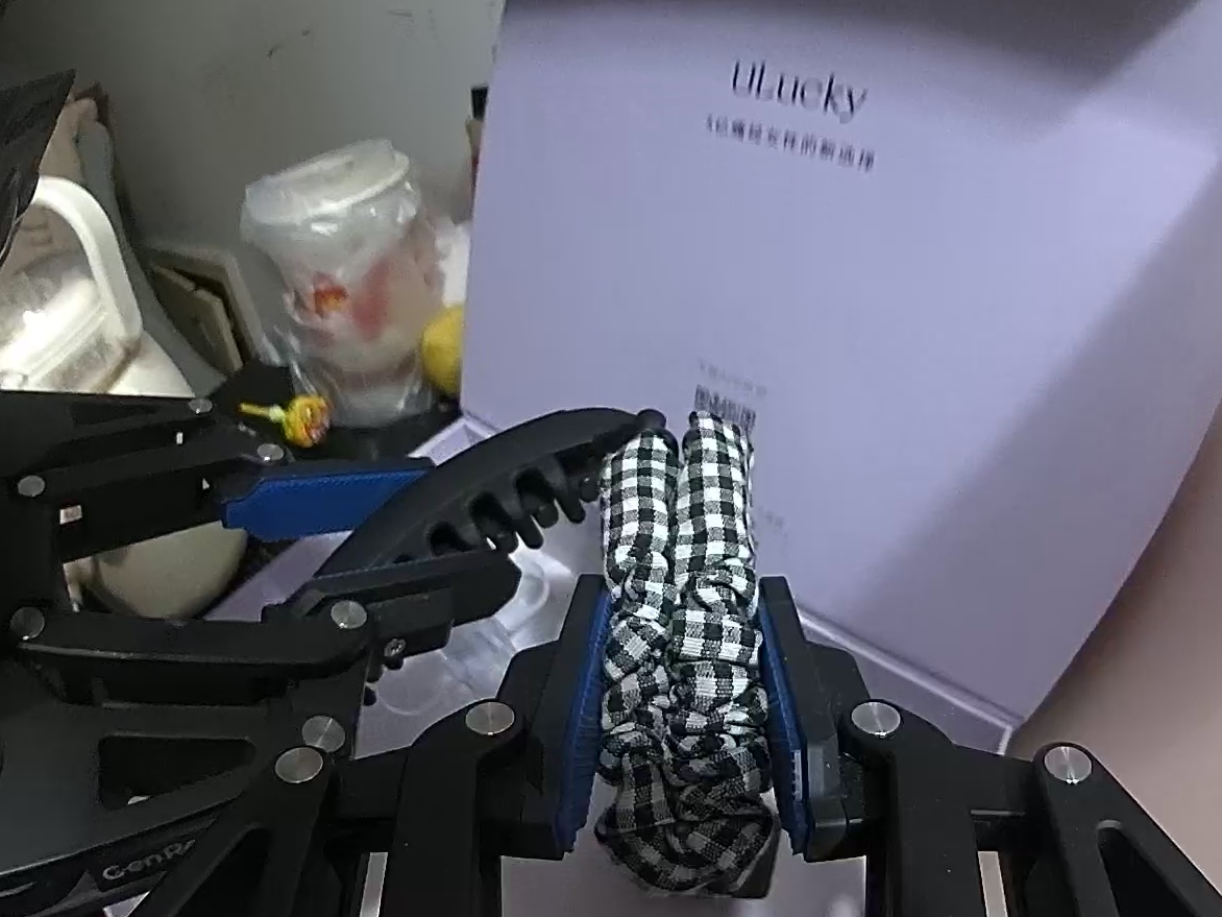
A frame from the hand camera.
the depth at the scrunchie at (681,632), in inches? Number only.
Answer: 3.9
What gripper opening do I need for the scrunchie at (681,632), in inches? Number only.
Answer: 1.0
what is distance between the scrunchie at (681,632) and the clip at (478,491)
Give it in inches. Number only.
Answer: 2.8
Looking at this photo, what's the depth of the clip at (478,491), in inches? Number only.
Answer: 5.8
